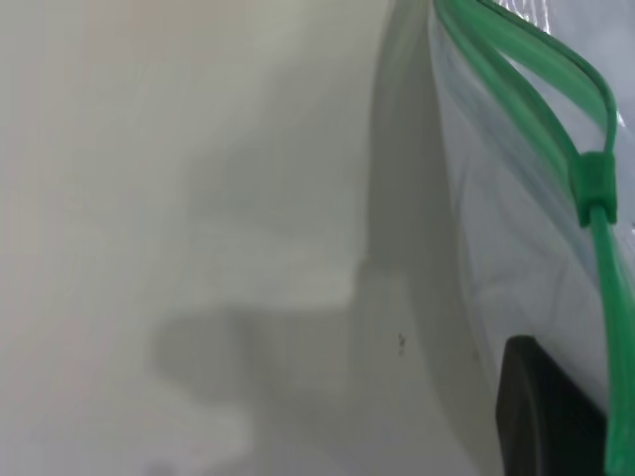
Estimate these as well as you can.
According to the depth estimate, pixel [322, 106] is 10 inches from the camera.
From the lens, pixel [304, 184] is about 10 inches away.
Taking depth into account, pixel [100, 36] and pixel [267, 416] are 7 inches apart.
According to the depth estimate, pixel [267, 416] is 9 inches from the camera.
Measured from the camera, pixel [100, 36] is 10 inches away.
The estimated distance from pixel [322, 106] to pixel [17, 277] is 5 inches.
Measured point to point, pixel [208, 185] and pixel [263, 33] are 3 inches apart.
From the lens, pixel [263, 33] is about 10 inches away.
